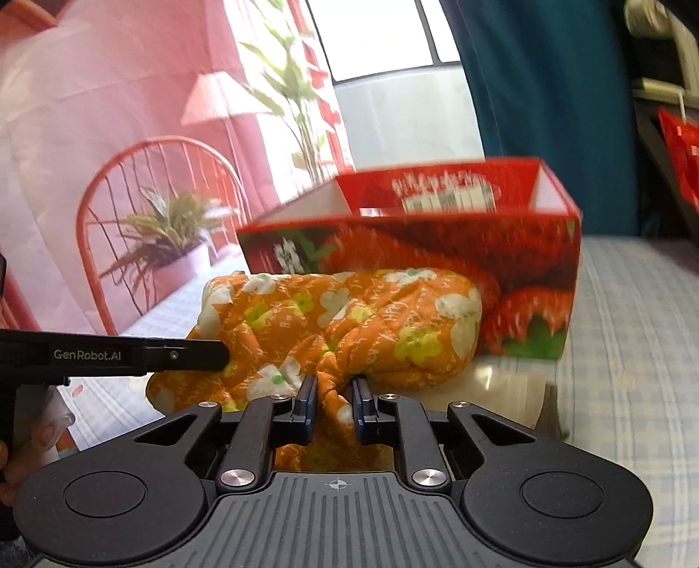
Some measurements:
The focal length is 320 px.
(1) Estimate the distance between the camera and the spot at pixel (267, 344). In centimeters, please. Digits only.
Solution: 17
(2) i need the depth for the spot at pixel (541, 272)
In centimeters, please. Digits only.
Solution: 20
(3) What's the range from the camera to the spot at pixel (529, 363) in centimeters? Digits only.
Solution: 24
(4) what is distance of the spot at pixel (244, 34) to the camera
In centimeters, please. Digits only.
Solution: 61
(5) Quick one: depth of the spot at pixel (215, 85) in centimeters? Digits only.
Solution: 59
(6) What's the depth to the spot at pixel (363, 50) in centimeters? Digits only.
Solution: 164
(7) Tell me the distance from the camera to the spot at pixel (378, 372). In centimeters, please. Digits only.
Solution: 14
